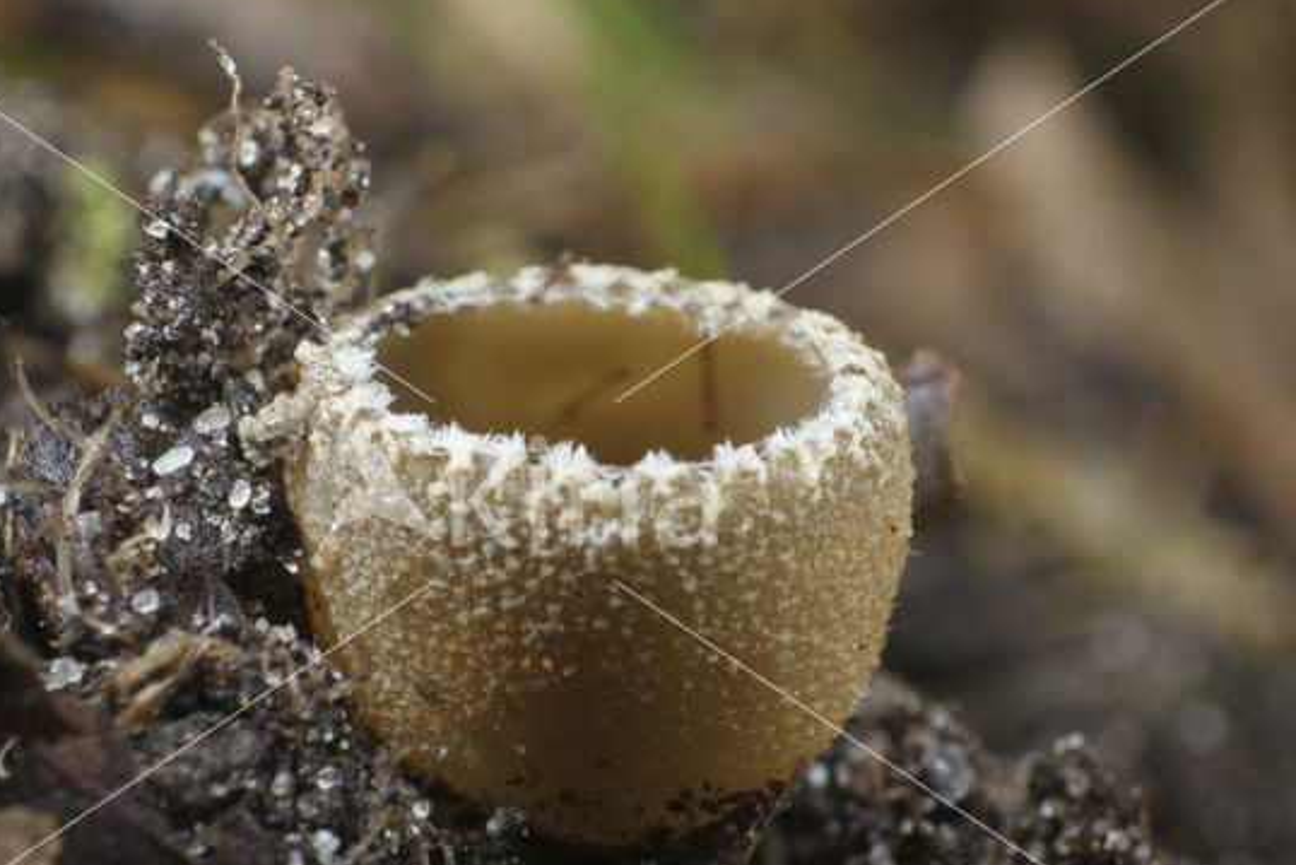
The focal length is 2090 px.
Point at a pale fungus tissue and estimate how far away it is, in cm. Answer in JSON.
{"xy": [588, 512], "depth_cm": 3.7}
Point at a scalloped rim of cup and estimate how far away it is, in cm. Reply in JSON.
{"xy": [610, 292], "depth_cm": 4.5}
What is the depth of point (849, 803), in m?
0.047
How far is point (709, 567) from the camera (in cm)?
3.7
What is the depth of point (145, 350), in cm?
4.2
